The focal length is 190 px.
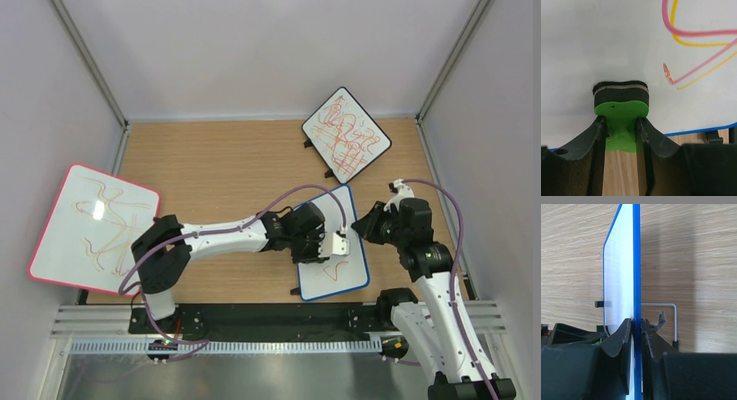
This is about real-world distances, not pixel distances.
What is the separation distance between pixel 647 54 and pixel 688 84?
41 mm

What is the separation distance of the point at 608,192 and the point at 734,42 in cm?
21.9

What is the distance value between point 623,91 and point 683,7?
0.060 meters

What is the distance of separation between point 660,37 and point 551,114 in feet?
0.344

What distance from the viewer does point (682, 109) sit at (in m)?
0.161

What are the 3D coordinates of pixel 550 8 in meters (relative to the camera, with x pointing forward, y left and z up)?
(0.087, 0.043, 0.043)

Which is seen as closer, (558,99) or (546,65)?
(546,65)

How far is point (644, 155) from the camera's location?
8.7cm

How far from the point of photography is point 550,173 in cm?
4.0

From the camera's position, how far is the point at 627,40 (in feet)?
0.362

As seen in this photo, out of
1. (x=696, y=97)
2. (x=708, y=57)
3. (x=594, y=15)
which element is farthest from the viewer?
(x=696, y=97)

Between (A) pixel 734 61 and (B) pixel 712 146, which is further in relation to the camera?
(A) pixel 734 61

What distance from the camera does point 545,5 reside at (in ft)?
0.280

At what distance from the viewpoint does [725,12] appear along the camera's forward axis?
102 millimetres

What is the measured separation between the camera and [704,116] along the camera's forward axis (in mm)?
170

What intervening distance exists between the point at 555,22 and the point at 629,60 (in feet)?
0.158

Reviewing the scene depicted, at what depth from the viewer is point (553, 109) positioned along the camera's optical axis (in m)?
0.144

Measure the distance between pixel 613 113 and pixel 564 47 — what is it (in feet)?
0.172

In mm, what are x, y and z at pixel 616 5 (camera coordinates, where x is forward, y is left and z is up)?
(91, 11, 46)

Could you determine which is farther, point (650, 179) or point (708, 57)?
point (708, 57)

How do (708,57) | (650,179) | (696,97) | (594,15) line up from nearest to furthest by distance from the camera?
(650,179), (594,15), (708,57), (696,97)

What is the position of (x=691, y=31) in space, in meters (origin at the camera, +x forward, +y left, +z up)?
(0.107, -0.030, 0.037)

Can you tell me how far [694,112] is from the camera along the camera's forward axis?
16.5 cm
